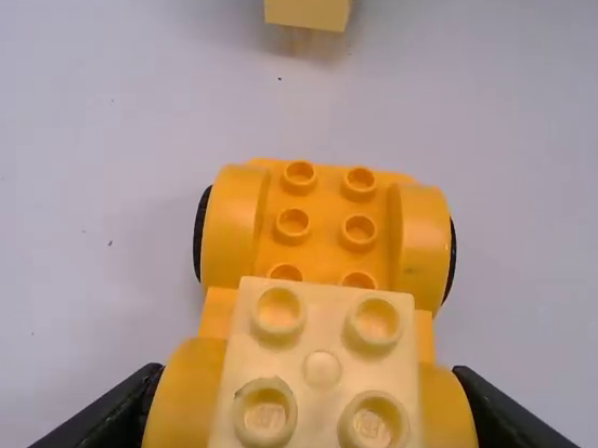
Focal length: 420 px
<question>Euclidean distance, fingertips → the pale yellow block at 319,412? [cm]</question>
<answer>around 3.1cm</answer>
